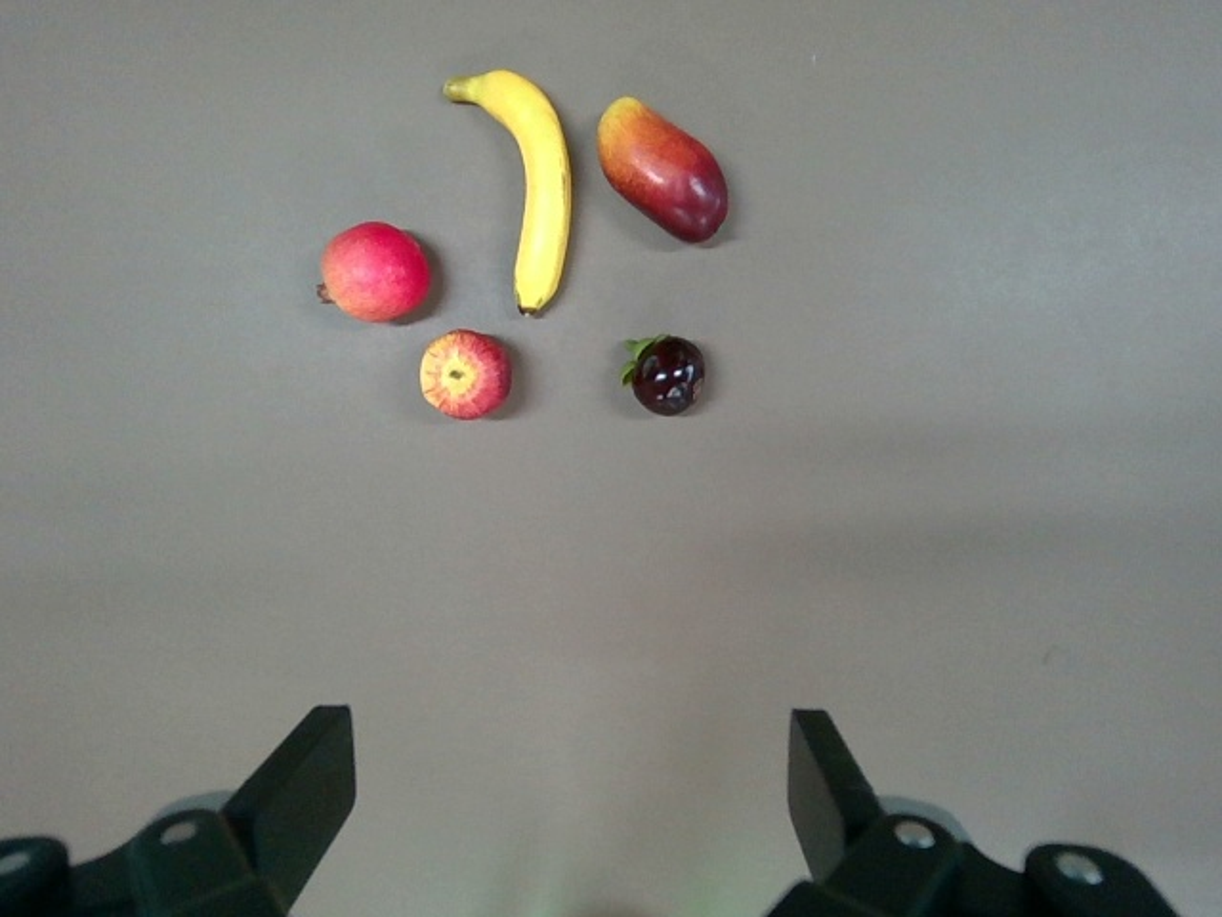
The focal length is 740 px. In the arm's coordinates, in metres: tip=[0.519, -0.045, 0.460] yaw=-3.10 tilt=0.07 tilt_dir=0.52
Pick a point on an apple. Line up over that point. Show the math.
Apple: at (464, 363)
Spot straight below the gripper: (639, 474)
Gap right in the image: about -0.126 m
Gap up in the image: about 0.094 m
Image right, in the arm's axes = (cos(yaw), sin(yaw)) = (cos(-3.10), sin(-3.10)) = (-0.999, -0.042)
Image up, in the arm's axes = (-sin(yaw), cos(yaw)) = (0.042, -0.999)
Move = gap right * image right + gap up * image up = -0.126 * (-0.999, -0.042) + 0.094 * (0.042, -0.999) = (0.130, -0.089) m
Goal = tip + move = (0.519, -0.045) + (0.130, -0.089) = (0.649, -0.134) m
Distance to move = sqrt(0.130^2 + (-0.089)^2) = 0.158 m
Lined up already (within 0.02 m)? 0.158 >= 0.02, so no
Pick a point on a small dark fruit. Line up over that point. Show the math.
Small dark fruit: at (663, 371)
Spot straight below the gripper: (639, 474)
Gap right in the image: about 0.022 m
Gap up in the image: about 0.085 m
Image right, in the arm's axes = (cos(yaw), sin(yaw)) = (cos(-3.10), sin(-3.10)) = (-0.999, -0.042)
Image up, in the arm's axes = (-sin(yaw), cos(yaw)) = (0.042, -0.999)
Move = gap right * image right + gap up * image up = 0.022 * (-0.999, -0.042) + 0.085 * (0.042, -0.999) = (-0.018, -0.086) m
Goal = tip + move = (0.519, -0.045) + (-0.018, -0.086) = (0.501, -0.131) m
Distance to move = sqrt((-0.018)^2 + (-0.086)^2) = 0.088 m
Lined up already (within 0.02 m)? 0.088 >= 0.02, so no
